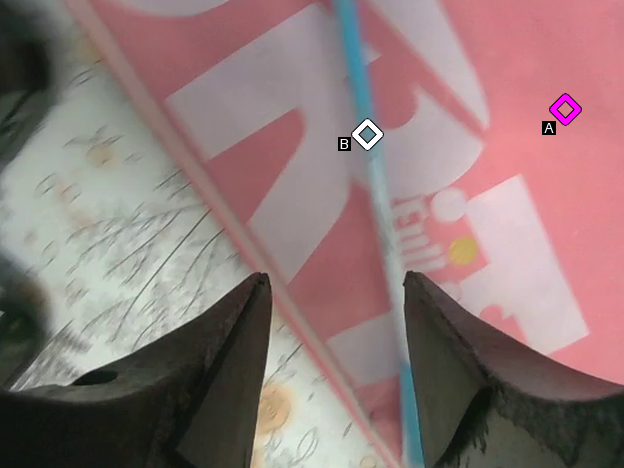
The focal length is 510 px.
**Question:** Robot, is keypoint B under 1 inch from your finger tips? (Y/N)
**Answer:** N

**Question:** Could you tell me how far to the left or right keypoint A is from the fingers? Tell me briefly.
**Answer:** About 3.2 inches right.

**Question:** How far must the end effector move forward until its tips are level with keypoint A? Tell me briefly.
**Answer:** Roughly 2.5 inches.

